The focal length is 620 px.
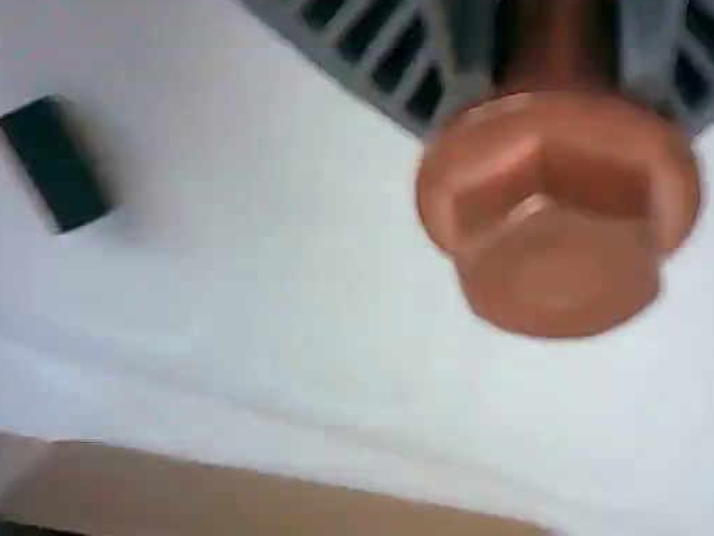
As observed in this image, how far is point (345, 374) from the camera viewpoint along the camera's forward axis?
0.308m

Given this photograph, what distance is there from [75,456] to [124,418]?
0.028m

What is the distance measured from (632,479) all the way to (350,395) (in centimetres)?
14.2

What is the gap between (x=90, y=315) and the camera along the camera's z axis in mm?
322

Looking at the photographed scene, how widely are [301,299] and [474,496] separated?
128 mm

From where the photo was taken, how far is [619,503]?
0.950ft

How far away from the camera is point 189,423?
0.306m

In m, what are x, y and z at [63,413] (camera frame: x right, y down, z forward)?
(-0.141, 0.070, 0.309)

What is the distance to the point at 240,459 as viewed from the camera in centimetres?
30.1

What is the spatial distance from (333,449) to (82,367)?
0.426 ft

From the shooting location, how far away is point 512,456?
29.6cm

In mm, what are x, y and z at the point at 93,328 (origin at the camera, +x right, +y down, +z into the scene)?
(-131, 31, 320)

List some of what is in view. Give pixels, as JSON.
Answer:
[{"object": "bolt", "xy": [556, 216]}]

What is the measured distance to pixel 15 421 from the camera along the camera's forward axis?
30.8cm

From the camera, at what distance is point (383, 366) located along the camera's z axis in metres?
0.306
